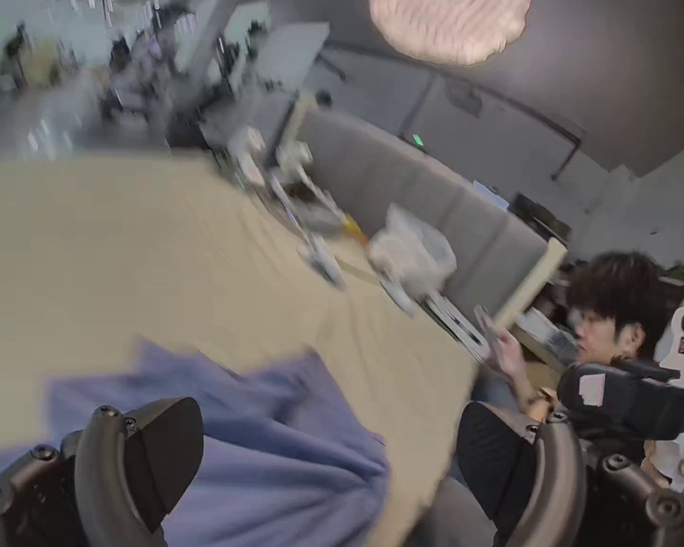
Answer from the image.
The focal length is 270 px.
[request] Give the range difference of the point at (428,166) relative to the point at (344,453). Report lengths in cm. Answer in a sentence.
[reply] From the camera, the point at (428,166) is more distant than the point at (344,453) by 57.5 cm.
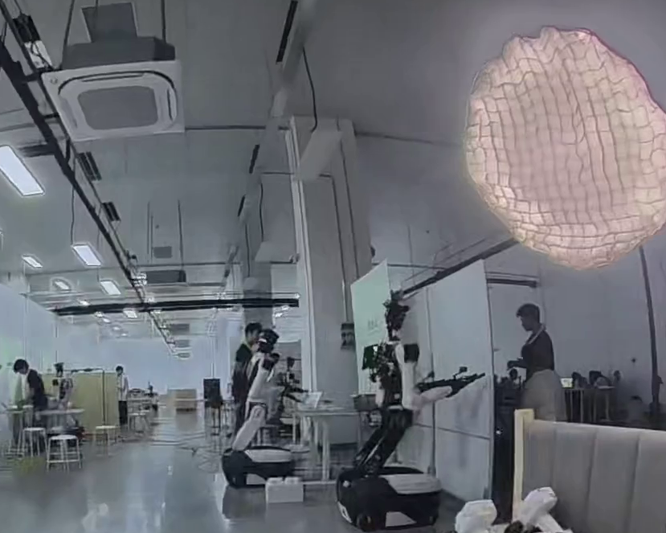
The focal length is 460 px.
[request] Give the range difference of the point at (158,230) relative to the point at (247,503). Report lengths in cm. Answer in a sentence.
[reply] From the camera, the point at (158,230) is more distant than the point at (247,503) by 469.9 cm.
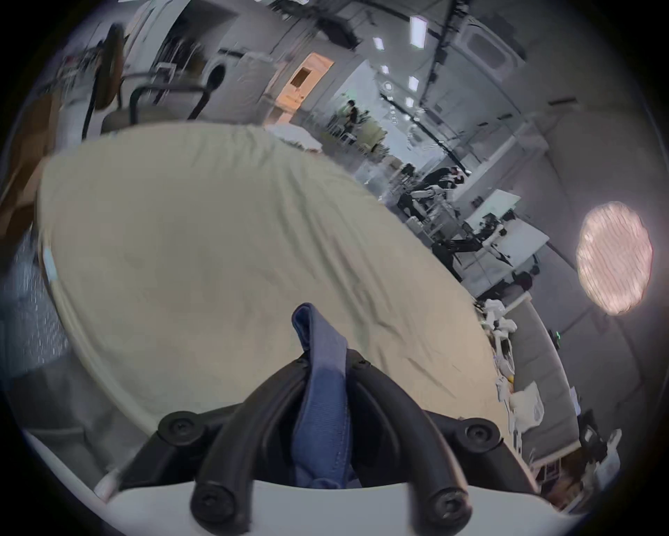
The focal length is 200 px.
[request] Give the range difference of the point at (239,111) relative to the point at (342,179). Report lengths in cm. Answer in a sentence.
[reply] From the camera, the point at (239,111) is more distant than the point at (342,179) by 65.3 cm.
